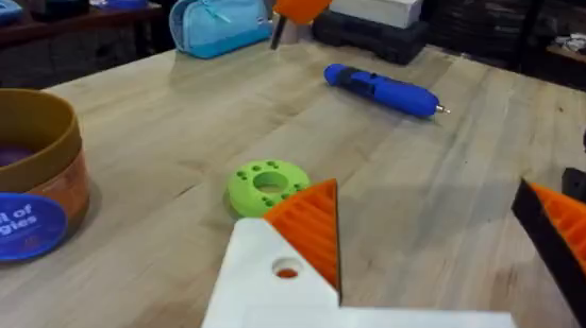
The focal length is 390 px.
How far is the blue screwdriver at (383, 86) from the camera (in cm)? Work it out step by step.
Actual size: about 4.9 cm
Edge pixels: (379, 104), (387, 76)
Apparent size = sqrt((387 - 379)^2 + (104 - 76)^2) = 29 px
Distance = focal length * actual size / apparent size = 390 * 4.9 / 29 = 65.9 cm
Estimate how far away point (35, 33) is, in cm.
113.2
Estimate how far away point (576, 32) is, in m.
1.805
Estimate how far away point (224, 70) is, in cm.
69.3
